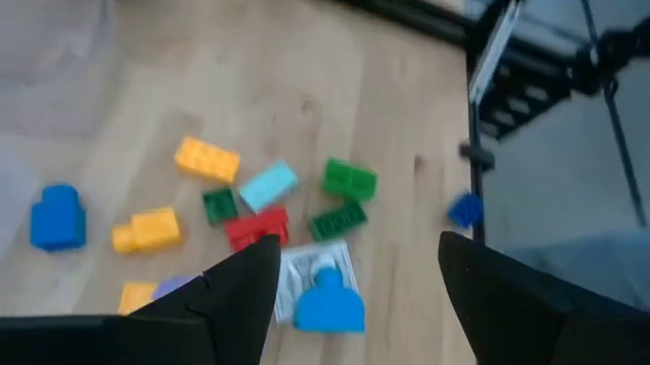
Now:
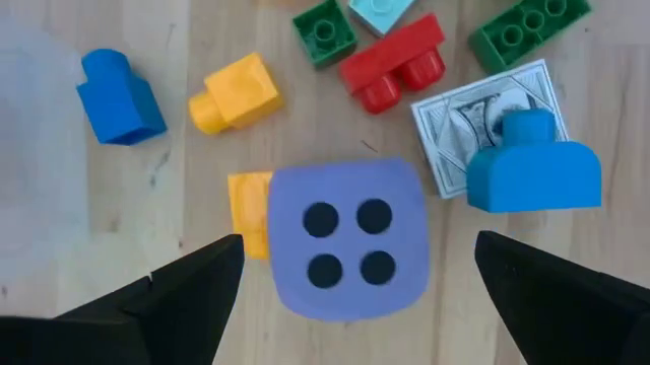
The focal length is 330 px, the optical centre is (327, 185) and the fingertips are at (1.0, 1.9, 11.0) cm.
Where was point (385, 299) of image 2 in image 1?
out of view
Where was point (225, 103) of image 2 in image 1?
[141, 233]
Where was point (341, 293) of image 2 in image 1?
out of view
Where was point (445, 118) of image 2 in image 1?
[285, 266]
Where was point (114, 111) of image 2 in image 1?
[53, 224]
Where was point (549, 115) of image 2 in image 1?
[340, 274]
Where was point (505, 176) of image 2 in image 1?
[309, 306]
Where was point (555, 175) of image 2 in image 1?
[338, 309]
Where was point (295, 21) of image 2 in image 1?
[203, 195]
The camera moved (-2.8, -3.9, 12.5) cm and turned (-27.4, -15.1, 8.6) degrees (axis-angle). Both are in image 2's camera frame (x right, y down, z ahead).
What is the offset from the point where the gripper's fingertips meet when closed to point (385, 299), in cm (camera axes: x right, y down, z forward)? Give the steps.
In image 1: out of view, so can't triangulate
Estimated depth: about 15.5 cm
Right of the camera = (x - centre x) * depth / focal length = (385 - 327) * 15.5 / 330 = 2.7 cm
Down from the camera = (y - centre y) * depth / focal length = (299 - 185) * 15.5 / 330 = 5.4 cm
Offset = (right, down, depth) - fingertips = (2.7, 5.4, 15.5) - (1.0, 1.9, 11.0) = (1.7, 3.5, 4.5) cm
Is that point where the fingertips would close? no
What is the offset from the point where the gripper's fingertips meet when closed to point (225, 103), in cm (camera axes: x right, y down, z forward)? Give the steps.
In image 1: (141, 233)
Lens distortion: small, but the shift is too small to rely on once the turn is undone
Estimated depth: about 20.0 cm
Right of the camera = (x - centre x) * depth / focal length = (225 - 327) * 20.0 / 330 = -6.2 cm
Down from the camera = (y - centre y) * depth / focal length = (103 - 185) * 20.0 / 330 = -5.0 cm
Offset = (right, down, depth) - fingertips = (-6.2, -5.0, 20.0) - (1.0, 1.9, 11.0) = (-7.2, -6.9, 9.0) cm
Is that point where the fingertips would close? no
